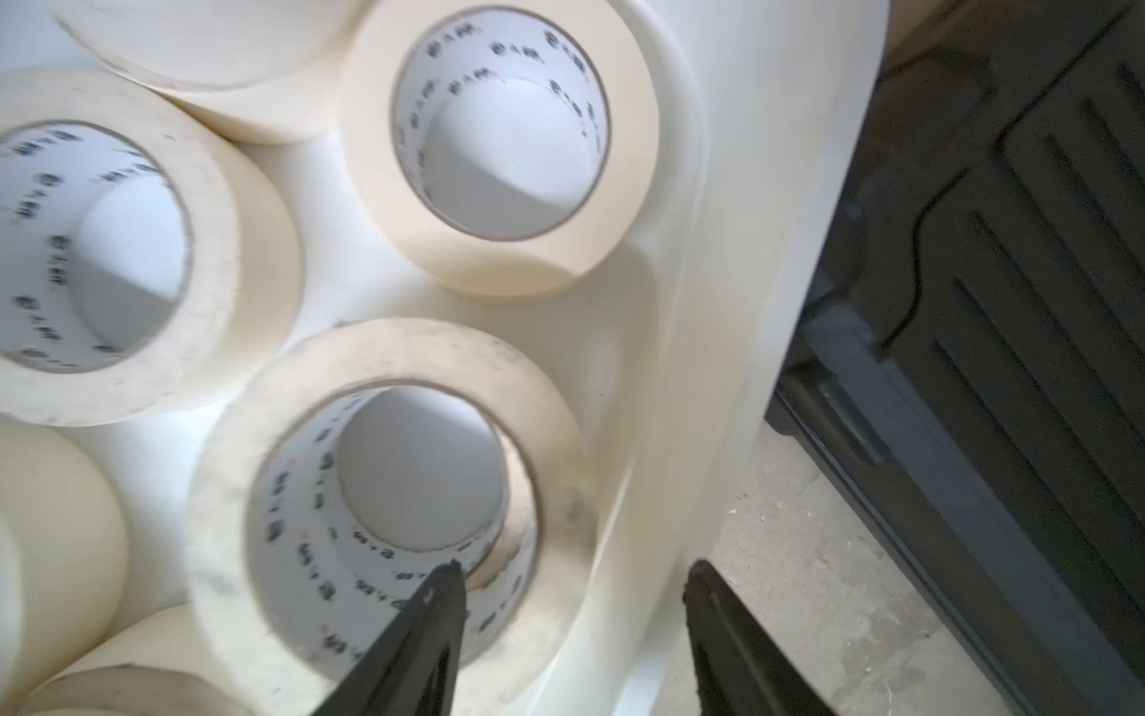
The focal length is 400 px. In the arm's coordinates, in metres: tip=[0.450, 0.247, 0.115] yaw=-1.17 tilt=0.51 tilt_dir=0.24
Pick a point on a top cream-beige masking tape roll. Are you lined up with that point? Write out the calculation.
Top cream-beige masking tape roll: pixel (152, 262)
Spot straight below the gripper: (565, 550)
Gap right in the image ≈ -0.173 m
Gap up in the image ≈ 0.090 m
Image right, in the arm's axes = (cos(yaw), sin(yaw)) = (cos(-1.17), sin(-1.17)) = (0.390, -0.921)
Image up, in the arm's axes = (-sin(yaw), cos(yaw)) = (0.921, 0.390)
Move = gap right × image right + gap up × image up = -0.173 × (0.390, -0.921) + 0.090 × (0.921, 0.390) = (0.015, 0.194) m
Target = tip + move = (0.450, 0.247) + (0.015, 0.194) = (0.465, 0.441) m
Distance to move = √(0.015² + 0.194²) = 0.195 m
Lined up (within 0.02 m)? 0.195 ≥ 0.02, so no
